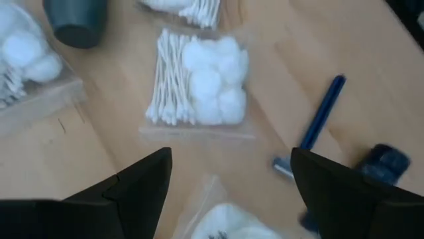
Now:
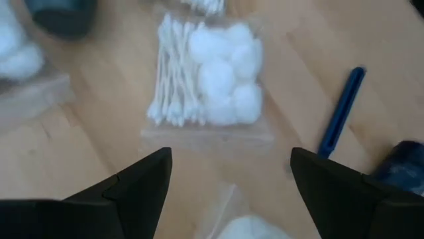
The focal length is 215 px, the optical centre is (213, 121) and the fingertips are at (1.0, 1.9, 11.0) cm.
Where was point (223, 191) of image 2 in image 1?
[207, 181]
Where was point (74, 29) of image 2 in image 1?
[87, 42]
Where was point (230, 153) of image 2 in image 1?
[216, 148]
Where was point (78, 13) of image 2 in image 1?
[91, 28]
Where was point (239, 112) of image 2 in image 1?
[224, 114]
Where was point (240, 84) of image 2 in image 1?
[226, 90]
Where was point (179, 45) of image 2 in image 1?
[174, 55]
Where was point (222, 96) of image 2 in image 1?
[210, 100]
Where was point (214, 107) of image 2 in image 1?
[203, 109]
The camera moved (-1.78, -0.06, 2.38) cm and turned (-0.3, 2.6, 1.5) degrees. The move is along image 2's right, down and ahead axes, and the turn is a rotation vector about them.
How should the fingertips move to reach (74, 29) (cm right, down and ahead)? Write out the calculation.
Same point in image 1: (87, 42)
Lens distortion: small
With the camera's turn undone = (87, 42) rotated by (0.3, -2.6, -1.5) degrees = (71, 42)
Shift in y = 42 - 29 = 13 px
Pixels from centre = 42 - 121 = -79 px
Depth = (focal length * move down - pixels from centre * move ahead) / shift = (215 * (-0.06) - (-79) * 2.38) / 13 = (-12.9 - (-188.02)) / 13 = 175.12 / 13 = 13.5 cm
Right of the camera ≈ -8.9 cm
Down from the camera ≈ -5.8 cm
Offset = (right, down, depth) - fingertips = (-8.9, -5.8, 13.5) - (1.0, 1.9, 11.0) = (-9.9, -7.7, 2.5) cm
Between the fingers? no
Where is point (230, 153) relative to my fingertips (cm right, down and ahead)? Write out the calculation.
Same point in image 1: (216, 148)
Lens distortion: small
With the camera's turn undone = (216, 148) rotated by (0.3, -2.6, -1.5) degrees = (207, 147)
Shift in x = 207 - 230 = -23 px
Pixels from centre = 207 - 213 = -6 px
Depth = (focal length * move right - pixels from centre * move ahead) / shift = (215 * (-1.78) - (-6) * 2.38) / (-23) = (-382.7 - (-14.28)) / (-23) = -368.42 / (-23) = 16.0 cm
Right of the camera = (x - centre x) * depth / focal length = (230 - 213) * 16.0 / 215 = 1.3 cm
Down from the camera = (y - centre y) * depth / focal length = (153 - 121) * 16.0 / 215 = 2.4 cm
Offset = (right, down, depth) - fingertips = (1.3, 2.4, 16.0) - (1.0, 1.9, 11.0) = (0.3, 0.5, 5.0) cm
Between the fingers? no
